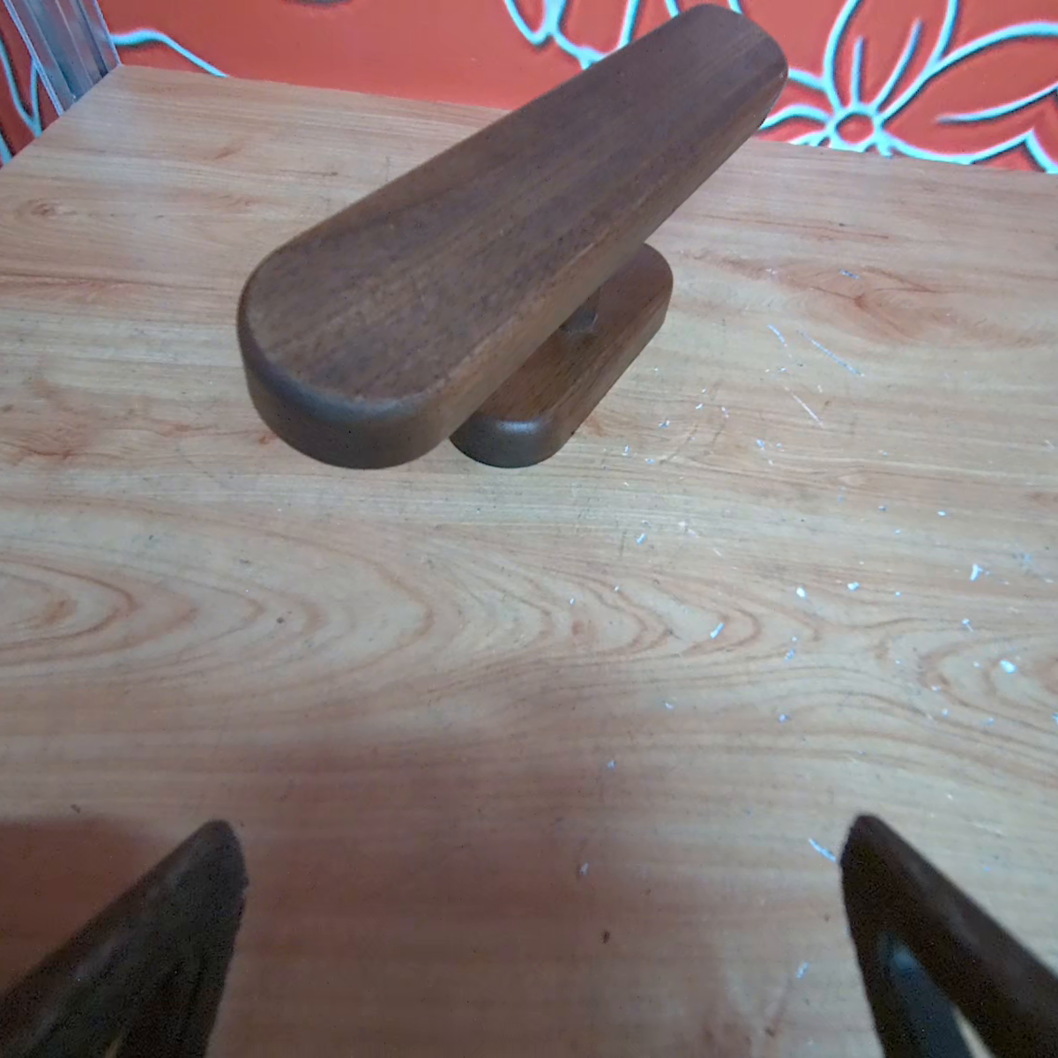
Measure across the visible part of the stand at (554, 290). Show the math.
Physical size ~ 9.4 cm
Opposite edges: (467, 139), (610, 386)
Size in pixels = sqrt((610 - 467)**2 + (386 - 139)**2) = 285 px
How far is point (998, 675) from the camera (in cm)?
17.7
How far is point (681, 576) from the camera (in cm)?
19.0
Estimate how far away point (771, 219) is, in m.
0.32
